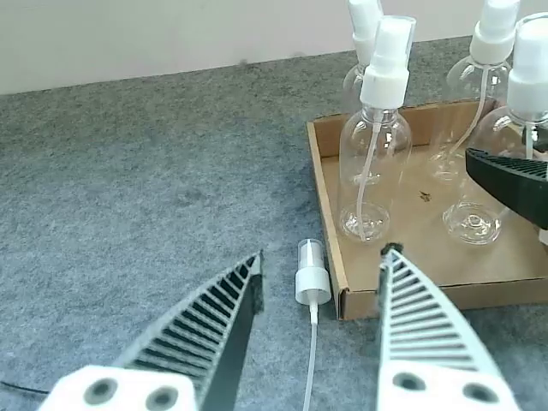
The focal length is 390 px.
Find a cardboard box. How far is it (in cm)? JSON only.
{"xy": [499, 282], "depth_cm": 20.8}
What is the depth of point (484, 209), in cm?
27.7
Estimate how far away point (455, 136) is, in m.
0.28
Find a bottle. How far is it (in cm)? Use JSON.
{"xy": [375, 136], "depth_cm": 21.8}
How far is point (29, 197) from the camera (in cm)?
34.8
